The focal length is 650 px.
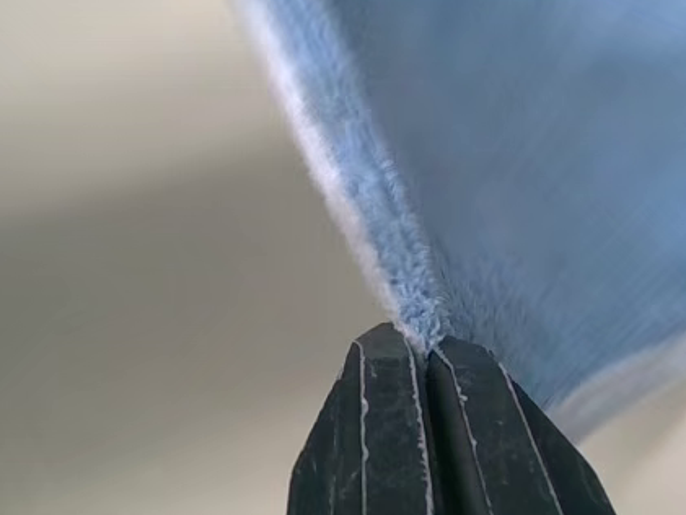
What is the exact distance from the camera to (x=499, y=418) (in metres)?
0.070

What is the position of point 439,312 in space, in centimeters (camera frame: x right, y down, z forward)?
(1.4, 0.8, 9.2)

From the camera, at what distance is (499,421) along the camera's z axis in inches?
2.73

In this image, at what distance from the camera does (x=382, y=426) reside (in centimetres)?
6.7

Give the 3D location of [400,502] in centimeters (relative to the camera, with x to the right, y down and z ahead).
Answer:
(0.5, 2.3, 5.9)

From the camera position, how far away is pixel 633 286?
14.4 cm

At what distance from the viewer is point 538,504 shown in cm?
6.0

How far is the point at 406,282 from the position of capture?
0.094 m

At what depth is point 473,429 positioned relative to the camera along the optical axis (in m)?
0.068

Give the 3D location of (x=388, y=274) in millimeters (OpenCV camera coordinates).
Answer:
(7, 3, 96)

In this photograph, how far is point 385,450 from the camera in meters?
0.064

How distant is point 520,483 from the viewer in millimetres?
62
